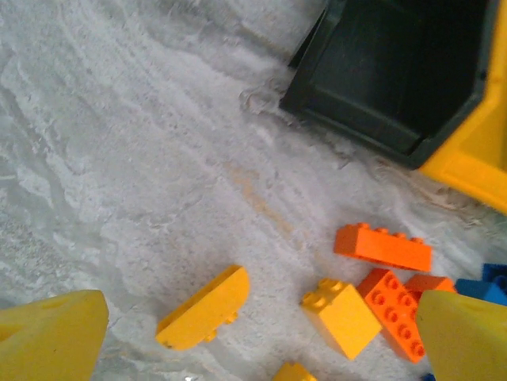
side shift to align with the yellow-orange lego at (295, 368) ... Right: 23mm.
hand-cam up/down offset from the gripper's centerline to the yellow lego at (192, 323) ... Down: 77mm.
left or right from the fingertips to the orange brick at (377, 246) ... Right.
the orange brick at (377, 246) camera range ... 219mm.
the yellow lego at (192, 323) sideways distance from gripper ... Left: 40mm.
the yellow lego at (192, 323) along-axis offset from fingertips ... 61mm.
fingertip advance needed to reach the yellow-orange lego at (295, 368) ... 68mm.
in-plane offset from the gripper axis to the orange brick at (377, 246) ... Right: 82mm and down: 58mm.
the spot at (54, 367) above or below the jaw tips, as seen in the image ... Below.
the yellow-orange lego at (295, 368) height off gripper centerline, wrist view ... Down: 126mm.
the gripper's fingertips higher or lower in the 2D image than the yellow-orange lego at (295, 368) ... Higher.
